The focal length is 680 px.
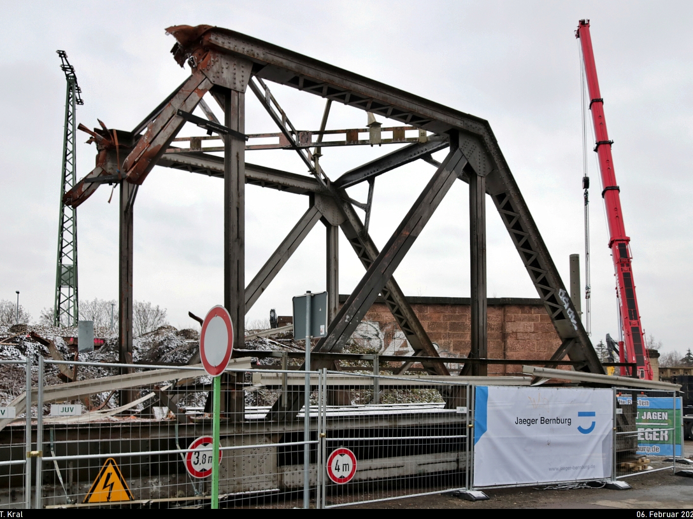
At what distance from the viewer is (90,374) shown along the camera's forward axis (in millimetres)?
19210

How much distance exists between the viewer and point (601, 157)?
3094 cm

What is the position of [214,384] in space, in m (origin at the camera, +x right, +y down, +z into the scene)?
(-1.16, 1.09, 5.94)

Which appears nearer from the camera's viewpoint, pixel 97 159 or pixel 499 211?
pixel 97 159

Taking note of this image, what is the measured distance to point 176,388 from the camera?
9.44 meters

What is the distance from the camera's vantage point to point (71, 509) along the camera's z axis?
700 cm

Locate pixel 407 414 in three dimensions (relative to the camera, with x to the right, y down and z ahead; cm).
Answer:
(91, 229, 1006)

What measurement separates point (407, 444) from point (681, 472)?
21.3 feet

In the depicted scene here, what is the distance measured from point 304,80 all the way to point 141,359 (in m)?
14.4

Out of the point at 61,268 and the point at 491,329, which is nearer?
the point at 491,329

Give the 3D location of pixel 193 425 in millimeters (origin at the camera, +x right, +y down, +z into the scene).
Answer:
(-1853, 2015, 8251)

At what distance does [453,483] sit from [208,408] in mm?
3942

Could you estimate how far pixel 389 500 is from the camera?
938 centimetres

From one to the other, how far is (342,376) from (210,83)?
4822mm

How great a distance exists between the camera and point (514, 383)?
42.1 feet

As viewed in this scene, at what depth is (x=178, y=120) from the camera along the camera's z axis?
9449 mm

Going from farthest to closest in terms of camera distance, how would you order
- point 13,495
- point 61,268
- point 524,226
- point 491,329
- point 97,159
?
point 61,268, point 491,329, point 524,226, point 97,159, point 13,495

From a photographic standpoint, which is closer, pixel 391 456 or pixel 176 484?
pixel 176 484

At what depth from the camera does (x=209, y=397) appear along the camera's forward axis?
9.84 meters

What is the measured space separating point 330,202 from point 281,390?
6.45 m

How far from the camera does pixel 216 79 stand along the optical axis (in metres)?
9.45

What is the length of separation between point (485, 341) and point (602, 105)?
23432mm

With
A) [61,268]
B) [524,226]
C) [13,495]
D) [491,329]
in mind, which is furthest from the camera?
[61,268]
